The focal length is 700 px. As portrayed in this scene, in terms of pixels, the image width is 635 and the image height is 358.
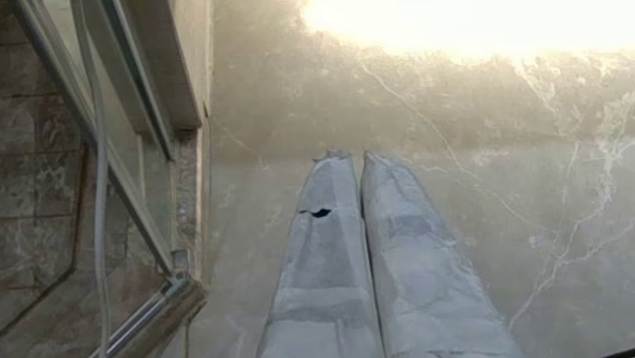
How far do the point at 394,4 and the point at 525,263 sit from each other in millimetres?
333

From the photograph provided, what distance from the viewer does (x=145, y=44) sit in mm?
567

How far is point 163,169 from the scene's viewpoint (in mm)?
648

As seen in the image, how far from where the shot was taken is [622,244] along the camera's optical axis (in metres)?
0.650

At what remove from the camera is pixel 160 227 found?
2.001 ft

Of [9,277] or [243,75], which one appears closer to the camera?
[9,277]

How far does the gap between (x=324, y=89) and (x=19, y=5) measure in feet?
1.466

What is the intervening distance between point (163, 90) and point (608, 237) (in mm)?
436

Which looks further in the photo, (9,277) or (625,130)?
(625,130)

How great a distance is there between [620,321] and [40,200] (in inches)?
21.60

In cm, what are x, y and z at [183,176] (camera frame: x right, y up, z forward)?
(-13.1, 0.1, 65.4)

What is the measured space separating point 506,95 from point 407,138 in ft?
0.389

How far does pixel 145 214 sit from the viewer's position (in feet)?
1.710

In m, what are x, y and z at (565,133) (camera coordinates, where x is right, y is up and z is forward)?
(0.251, 0.045, 0.710)

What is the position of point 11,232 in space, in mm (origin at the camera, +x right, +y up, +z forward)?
(-288, -51, 628)

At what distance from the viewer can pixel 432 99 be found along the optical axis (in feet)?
2.402

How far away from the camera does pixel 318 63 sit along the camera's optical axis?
2.482 ft

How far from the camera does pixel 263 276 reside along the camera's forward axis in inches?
25.13

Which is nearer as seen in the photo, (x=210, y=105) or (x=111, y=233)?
(x=111, y=233)

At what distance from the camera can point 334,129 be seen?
0.717 m

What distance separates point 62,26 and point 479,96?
484 mm
